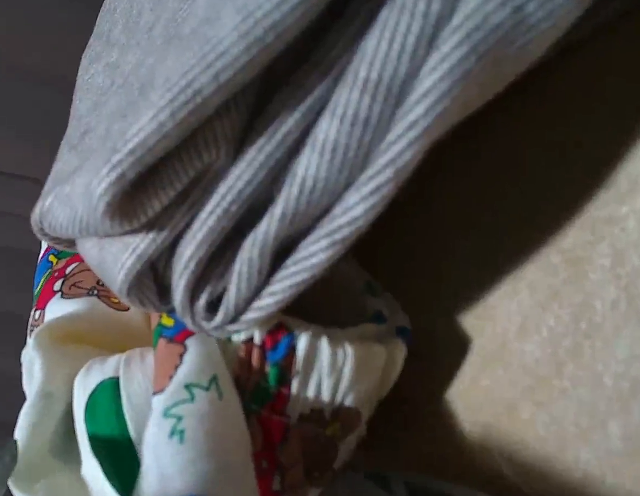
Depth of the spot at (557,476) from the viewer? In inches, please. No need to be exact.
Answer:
3in.
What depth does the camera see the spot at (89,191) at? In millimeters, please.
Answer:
77mm.
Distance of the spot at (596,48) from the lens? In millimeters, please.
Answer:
93mm.
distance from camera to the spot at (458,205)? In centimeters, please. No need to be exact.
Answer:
11cm.
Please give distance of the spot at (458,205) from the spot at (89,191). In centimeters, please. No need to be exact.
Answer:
7cm.
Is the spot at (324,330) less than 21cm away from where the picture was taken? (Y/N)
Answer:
Y.
